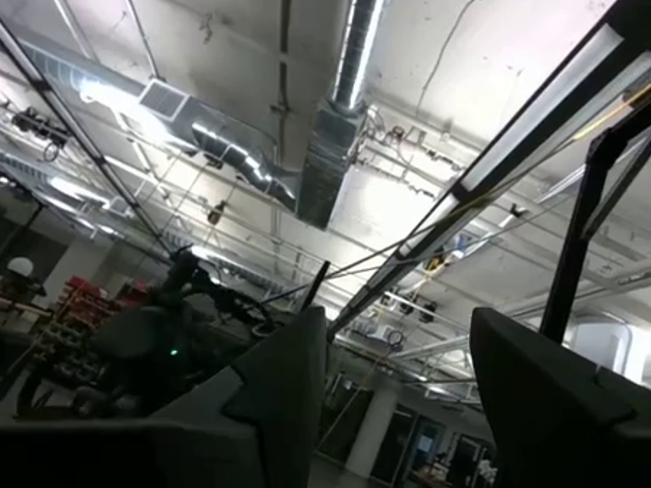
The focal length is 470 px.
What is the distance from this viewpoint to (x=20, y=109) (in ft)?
14.17

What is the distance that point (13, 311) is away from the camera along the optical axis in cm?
440.4

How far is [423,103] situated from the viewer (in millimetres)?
2348

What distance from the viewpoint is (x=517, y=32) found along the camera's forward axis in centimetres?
177.2

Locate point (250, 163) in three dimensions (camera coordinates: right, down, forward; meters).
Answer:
(-0.506, -0.547, 3.238)

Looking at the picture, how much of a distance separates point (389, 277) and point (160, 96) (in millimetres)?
1949

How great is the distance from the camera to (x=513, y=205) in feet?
9.08

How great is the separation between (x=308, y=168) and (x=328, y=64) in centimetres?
71.2

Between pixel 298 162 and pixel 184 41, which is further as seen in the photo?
pixel 298 162

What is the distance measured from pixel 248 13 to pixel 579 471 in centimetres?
262.4

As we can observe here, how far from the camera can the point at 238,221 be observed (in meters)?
4.89

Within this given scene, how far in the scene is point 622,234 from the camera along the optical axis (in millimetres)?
2518

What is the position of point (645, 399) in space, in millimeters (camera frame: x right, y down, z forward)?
(44, 21, 61)

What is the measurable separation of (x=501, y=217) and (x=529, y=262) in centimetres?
47.6

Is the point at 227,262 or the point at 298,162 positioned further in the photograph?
the point at 227,262

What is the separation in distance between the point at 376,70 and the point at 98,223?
147.20 inches

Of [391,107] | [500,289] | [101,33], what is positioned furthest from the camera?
[500,289]

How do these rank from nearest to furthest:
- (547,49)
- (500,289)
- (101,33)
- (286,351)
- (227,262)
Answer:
(286,351)
(547,49)
(101,33)
(500,289)
(227,262)

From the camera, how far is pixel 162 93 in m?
3.14

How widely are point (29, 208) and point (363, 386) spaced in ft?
12.56

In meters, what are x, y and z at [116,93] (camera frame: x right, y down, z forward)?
(-1.368, -0.991, 3.156)

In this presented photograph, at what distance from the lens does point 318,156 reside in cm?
280.0

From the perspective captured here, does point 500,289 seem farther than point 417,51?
Yes
